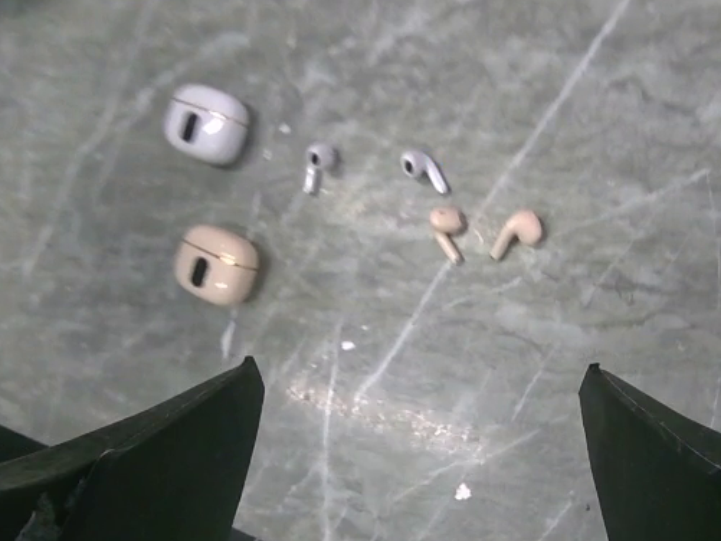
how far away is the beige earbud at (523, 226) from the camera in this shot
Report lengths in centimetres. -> 29.2 centimeters
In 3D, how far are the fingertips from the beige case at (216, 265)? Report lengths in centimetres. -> 23.4 centimeters
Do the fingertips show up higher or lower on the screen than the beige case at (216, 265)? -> Lower
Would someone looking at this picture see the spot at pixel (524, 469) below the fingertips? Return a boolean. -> True
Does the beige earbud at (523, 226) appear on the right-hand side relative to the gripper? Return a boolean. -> True
